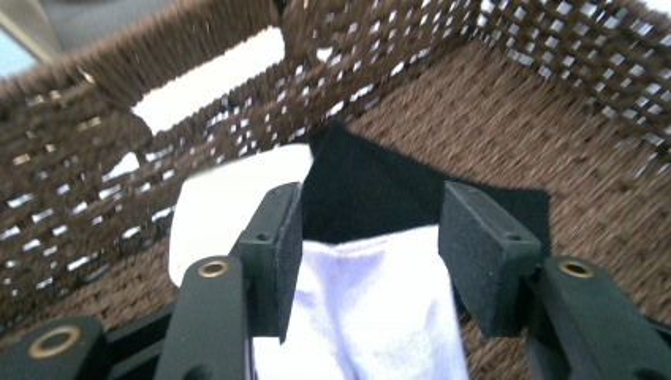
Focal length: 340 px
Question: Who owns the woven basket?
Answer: Can't tell from the photo

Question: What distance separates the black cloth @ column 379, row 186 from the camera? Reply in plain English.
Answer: Measured from the camera, the black cloth @ column 379, row 186 is 16.0 cm away.

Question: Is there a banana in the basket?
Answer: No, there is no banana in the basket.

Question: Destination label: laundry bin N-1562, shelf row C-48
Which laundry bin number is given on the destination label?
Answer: N-1562

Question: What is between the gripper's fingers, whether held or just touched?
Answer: A pale, whitish cloth

